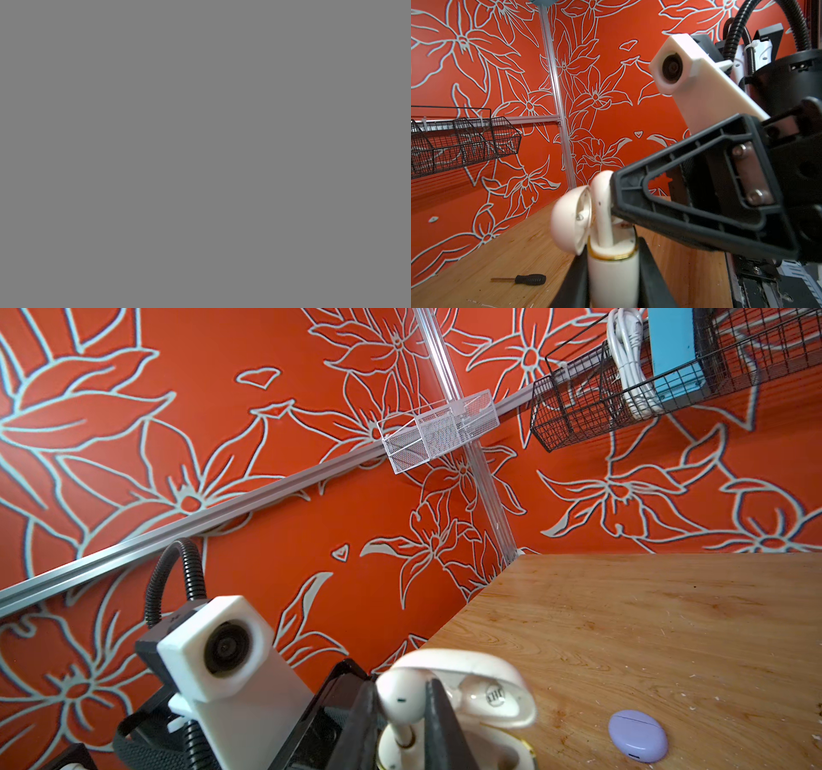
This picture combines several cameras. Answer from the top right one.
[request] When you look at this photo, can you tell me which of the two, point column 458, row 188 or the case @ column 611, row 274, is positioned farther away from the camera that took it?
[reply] Farther: point column 458, row 188
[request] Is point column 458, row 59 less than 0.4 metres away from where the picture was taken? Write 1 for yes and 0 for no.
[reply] 0
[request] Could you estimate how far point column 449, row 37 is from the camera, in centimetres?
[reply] 53.2 centimetres.
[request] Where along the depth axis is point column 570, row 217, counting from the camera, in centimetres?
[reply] Close to 6.7 centimetres.
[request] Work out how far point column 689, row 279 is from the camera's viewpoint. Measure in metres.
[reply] Looks like 0.360 metres.
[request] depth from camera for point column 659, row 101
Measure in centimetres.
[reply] Maybe 74.4 centimetres.
